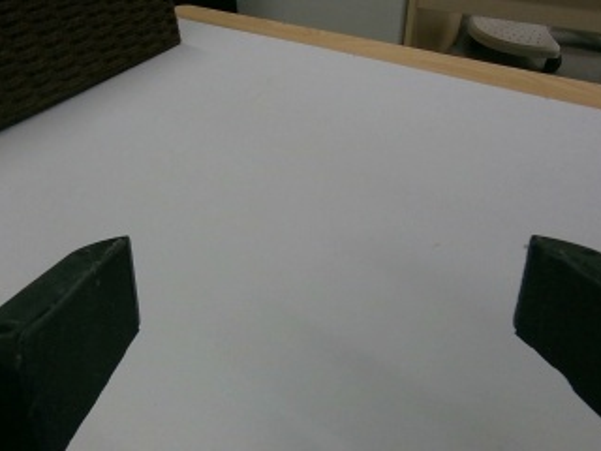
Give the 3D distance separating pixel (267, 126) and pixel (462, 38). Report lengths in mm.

1801

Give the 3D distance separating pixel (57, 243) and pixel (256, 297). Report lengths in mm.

149

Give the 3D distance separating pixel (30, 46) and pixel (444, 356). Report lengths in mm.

438

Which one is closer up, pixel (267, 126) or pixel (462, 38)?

pixel (267, 126)

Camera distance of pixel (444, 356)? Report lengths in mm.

205

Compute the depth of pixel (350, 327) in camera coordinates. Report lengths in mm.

219

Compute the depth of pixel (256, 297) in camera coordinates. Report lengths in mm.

235

